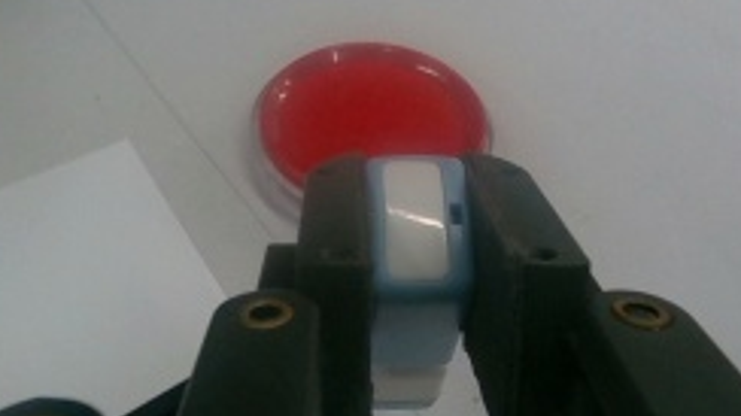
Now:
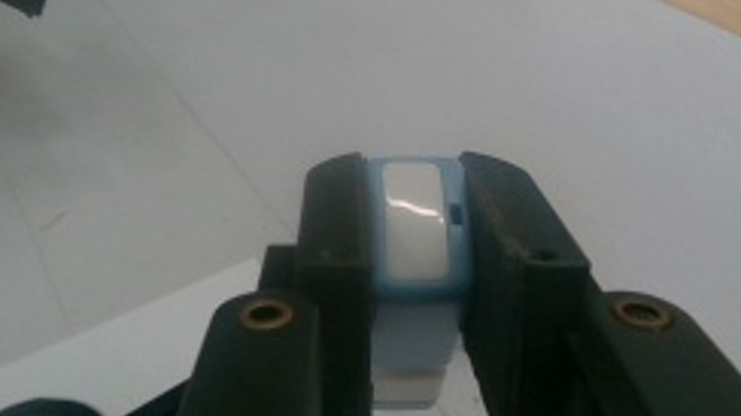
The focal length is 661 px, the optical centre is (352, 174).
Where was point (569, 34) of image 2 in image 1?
out of view
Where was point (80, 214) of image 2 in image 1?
out of view
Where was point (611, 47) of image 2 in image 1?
out of view
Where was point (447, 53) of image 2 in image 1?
out of view
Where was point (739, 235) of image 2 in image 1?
[677, 121]
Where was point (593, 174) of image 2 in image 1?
[525, 54]
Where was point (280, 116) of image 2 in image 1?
out of view
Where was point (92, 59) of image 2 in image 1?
out of view
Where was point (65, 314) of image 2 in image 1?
out of view
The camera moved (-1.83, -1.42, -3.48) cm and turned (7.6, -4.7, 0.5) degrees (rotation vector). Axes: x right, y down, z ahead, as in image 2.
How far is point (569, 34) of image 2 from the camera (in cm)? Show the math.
In image 1: out of view, so can't triangulate
Depth by eye ≈ 39.2 cm
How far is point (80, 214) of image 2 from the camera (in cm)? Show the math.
In image 1: out of view, so can't triangulate
Depth by eye ≈ 28.6 cm
